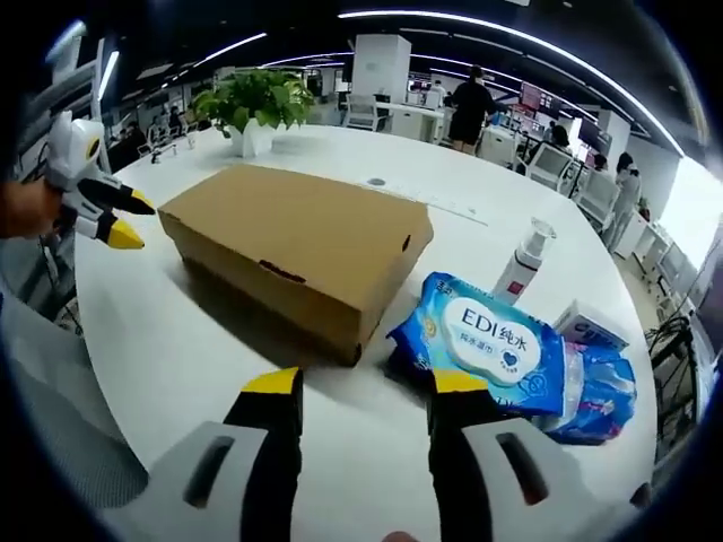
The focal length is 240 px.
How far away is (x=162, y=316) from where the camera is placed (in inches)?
8.11

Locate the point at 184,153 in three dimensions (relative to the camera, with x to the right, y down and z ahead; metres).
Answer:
(-0.835, -0.536, 0.788)

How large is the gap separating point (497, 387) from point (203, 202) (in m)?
0.348

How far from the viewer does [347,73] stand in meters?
4.185

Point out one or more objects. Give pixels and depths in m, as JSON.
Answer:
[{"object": "shoe box", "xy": [305, 243], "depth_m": 0.175}, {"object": "potted plant", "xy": [254, 107], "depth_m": 0.507}, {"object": "spray bottle", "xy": [524, 258], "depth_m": 0.192}]

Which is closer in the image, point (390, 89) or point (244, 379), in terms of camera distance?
point (244, 379)

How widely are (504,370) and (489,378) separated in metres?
0.016

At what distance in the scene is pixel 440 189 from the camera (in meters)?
0.509

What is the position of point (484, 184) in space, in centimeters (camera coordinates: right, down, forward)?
(34.3, -23.3, 58.3)

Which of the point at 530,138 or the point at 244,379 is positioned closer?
the point at 244,379

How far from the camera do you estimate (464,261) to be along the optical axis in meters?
0.318

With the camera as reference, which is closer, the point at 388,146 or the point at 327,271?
the point at 327,271

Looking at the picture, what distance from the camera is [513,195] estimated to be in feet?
1.826

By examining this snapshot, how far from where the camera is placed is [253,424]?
62mm

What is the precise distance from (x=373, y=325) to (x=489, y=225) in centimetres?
34.8

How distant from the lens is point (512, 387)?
14.9 cm

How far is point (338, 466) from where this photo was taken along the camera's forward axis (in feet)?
0.429

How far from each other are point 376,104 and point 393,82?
7.739 feet
